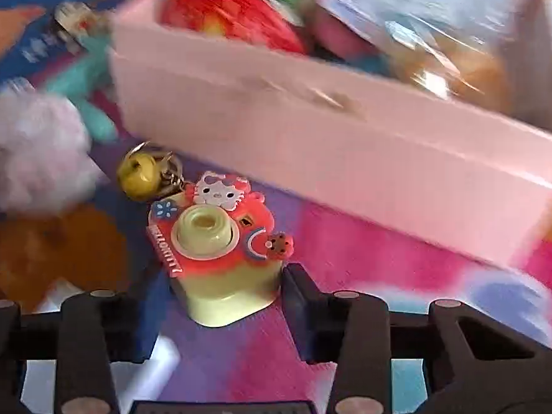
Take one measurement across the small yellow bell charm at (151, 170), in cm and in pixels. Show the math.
Actual size: about 2.8 cm
Endpoints: (117, 184), (178, 160)
Size in the image = sqrt((178 - 117)^2 + (184 - 160)^2) = 66 px
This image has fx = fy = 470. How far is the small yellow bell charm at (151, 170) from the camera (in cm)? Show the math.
Depth = focal length * actual size / size in the image = 470 * 2.8 / 66 = 19.9 cm
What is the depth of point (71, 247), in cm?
19.4
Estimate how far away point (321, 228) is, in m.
0.193
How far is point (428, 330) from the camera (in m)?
0.081
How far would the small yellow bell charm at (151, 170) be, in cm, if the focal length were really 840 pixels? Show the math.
Depth = focal length * actual size / size in the image = 840 * 2.8 / 66 = 35.6 cm
